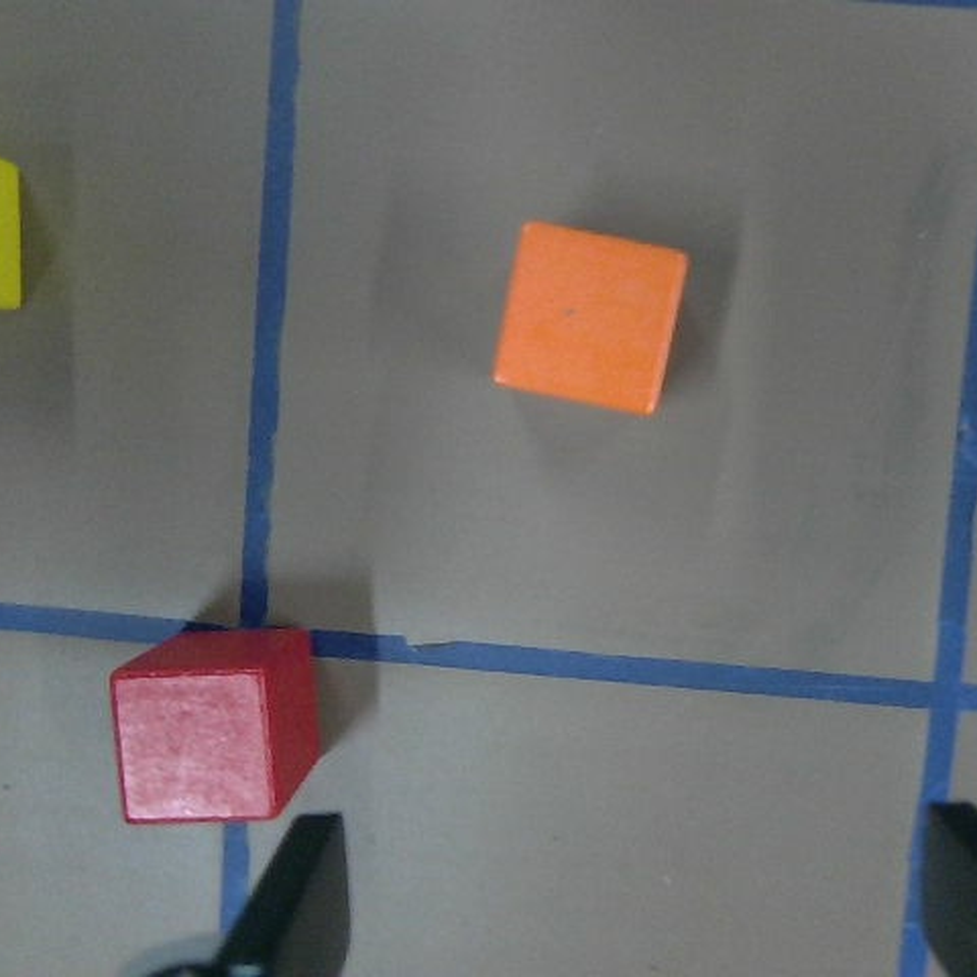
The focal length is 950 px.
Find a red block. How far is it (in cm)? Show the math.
Location: (216, 711)
Edges: (117, 731), (316, 722)
Span in pixels = sqrt((316 - 117)^2 + (731 - 722)^2) = 199 px
True span ≈ 6.3 cm
Depth = focal length * true span / span in pixels = 950 * 6.3 / 199 = 30.1 cm
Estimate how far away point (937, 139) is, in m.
0.316
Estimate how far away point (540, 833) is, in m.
0.340
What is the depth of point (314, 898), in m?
0.127
